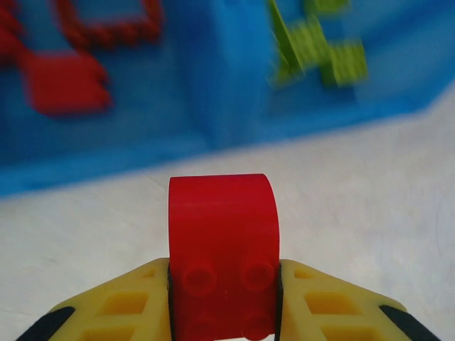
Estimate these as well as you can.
Question: Would the lime green brick at (346, 69) need a longer hook than the red lego at (225, 234) to pull it in to the camera?
[A] no
[B] yes
Answer: [B] yes

Question: A vertical partition drawn in the image halfway between the red lego at (225, 234) and the lime green brick at (346, 69) splits the picture in two. Which part holds the lime green brick at (346, 69): right or left?
[A] right
[B] left
Answer: [A] right

Question: If someone denied that the lime green brick at (346, 69) is farther from the camera than the red lego at (225, 234), would they be wrong or right?
[A] wrong
[B] right
Answer: [A] wrong

Question: If the lime green brick at (346, 69) slid steadily rightward across the picture while the red lego at (225, 234) stayed put, would their side-to-side gap shrink at first?
[A] no
[B] yes
Answer: [A] no

